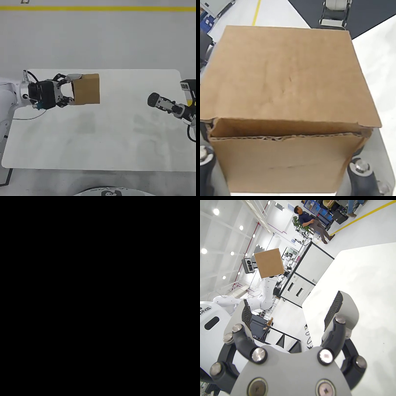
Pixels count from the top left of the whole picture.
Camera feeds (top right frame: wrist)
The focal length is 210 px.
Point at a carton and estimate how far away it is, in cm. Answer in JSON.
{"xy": [281, 98], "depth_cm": 10.1}
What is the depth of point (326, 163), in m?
0.111
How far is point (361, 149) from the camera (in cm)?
10.0
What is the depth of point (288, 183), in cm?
12.8
